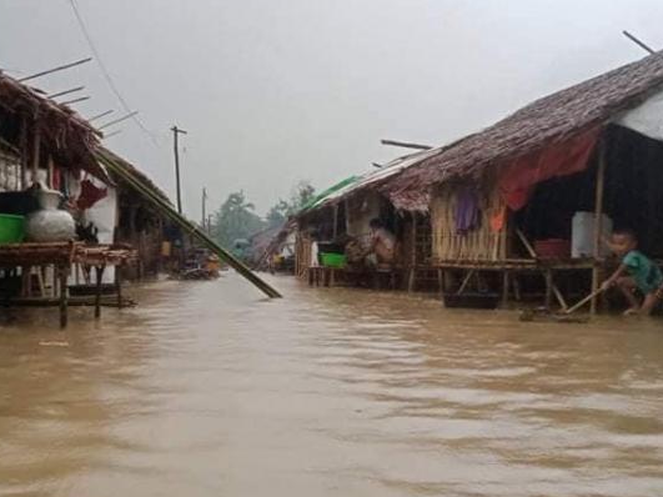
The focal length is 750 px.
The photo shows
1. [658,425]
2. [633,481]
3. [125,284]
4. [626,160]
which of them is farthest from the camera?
[125,284]

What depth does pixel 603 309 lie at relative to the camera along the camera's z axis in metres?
10.2

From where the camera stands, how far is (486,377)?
4718mm

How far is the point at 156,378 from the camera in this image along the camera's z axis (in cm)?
441

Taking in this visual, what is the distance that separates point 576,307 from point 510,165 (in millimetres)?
2783

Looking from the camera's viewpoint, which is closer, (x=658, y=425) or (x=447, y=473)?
(x=447, y=473)

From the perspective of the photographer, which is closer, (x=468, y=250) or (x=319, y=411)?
(x=319, y=411)

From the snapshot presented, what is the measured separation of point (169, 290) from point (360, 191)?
532cm

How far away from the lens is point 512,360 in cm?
552

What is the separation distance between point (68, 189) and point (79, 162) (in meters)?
0.99

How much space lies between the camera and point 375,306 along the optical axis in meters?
11.4

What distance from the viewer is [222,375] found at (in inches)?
182

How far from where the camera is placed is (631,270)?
960 centimetres

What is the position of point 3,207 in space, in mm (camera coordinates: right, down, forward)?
(-3288, -408, 7192)

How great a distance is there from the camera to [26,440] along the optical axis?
2.88 m

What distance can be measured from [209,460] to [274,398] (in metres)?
1.19

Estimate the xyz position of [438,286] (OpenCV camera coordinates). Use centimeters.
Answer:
(224, 80, 1603)

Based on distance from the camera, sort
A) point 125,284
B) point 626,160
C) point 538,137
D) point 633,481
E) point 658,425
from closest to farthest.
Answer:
point 633,481
point 658,425
point 538,137
point 626,160
point 125,284

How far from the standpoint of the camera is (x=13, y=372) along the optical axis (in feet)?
14.6

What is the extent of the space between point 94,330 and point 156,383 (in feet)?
10.5

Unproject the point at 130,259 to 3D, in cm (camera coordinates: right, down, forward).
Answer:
(-251, 13, 911)

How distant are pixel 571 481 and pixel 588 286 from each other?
10.3 metres

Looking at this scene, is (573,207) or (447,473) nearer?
(447,473)
